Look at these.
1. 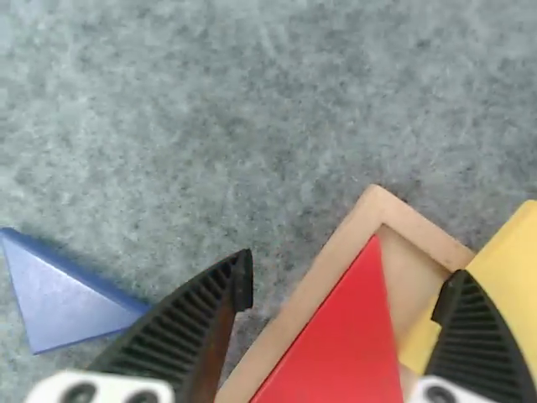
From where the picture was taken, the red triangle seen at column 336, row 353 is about 14 cm away.
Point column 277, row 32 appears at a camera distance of 14 cm.
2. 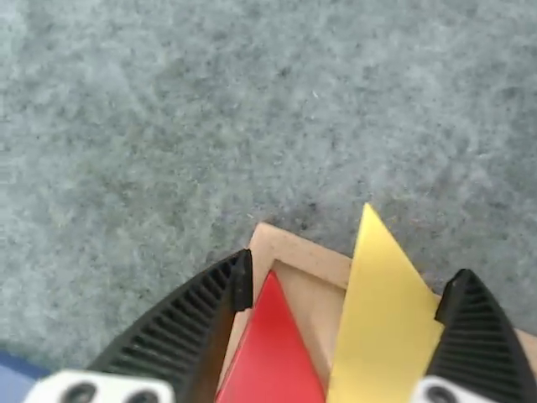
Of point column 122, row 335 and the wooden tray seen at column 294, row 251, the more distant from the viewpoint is the wooden tray seen at column 294, row 251.
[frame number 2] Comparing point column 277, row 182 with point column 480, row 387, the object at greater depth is point column 277, row 182.
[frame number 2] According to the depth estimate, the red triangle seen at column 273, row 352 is 13 cm from the camera.
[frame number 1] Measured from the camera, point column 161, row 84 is 15 cm away.
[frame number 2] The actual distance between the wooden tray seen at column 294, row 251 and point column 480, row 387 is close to 7 cm.
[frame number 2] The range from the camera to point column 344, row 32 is 14 cm.
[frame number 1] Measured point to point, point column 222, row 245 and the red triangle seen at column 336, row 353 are 6 cm apart.
